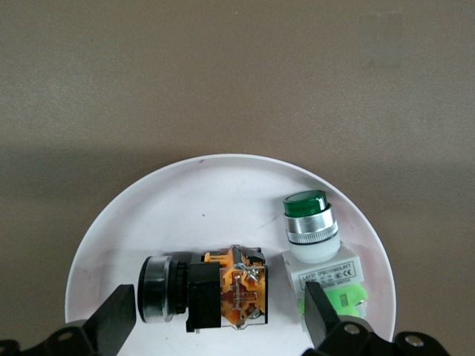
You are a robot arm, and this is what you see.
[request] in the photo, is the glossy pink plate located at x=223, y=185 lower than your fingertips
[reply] No.
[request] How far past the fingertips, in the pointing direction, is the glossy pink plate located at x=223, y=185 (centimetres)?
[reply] 0.6
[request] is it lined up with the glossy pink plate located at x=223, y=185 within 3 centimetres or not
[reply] No.
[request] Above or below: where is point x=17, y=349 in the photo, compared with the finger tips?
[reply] Below.
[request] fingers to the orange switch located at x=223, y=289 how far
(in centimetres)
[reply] 1.5
